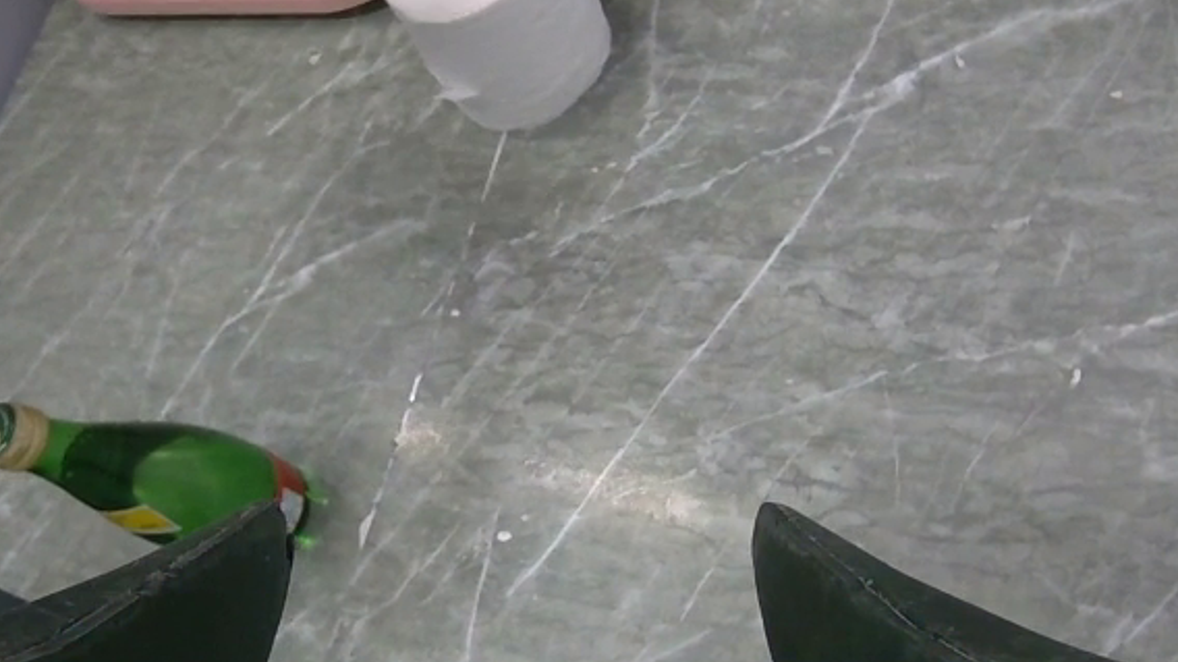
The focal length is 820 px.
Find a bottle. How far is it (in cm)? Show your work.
Location: (160, 478)
Edge pixels: (136, 534), (149, 424)
Apparent size = √((149 - 136)² + (534 - 424)²) = 111 px
Physical size ≈ 5.4 cm
Distance = focal length · physical size / apparent size = 820 · 5.4 / 111 = 39.9 cm
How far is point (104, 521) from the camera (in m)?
0.545
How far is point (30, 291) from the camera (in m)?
0.636
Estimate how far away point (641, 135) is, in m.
0.492
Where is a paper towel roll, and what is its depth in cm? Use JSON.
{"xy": [500, 11], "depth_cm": 43.3}
